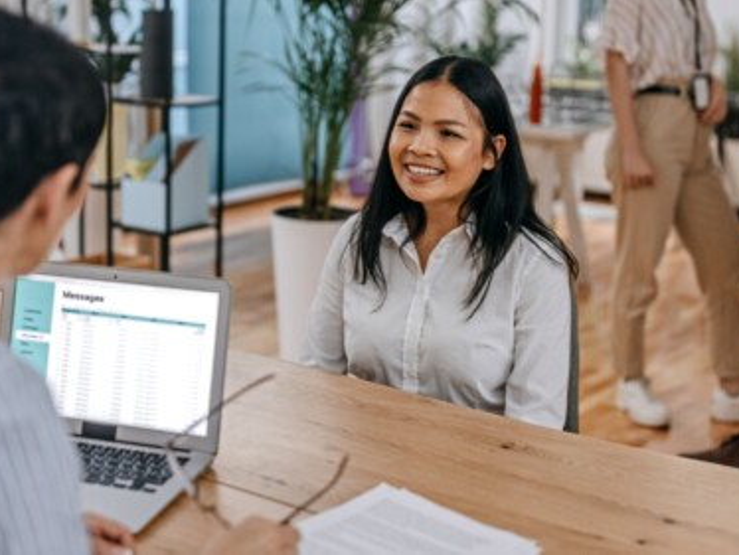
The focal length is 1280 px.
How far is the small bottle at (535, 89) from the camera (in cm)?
540.2
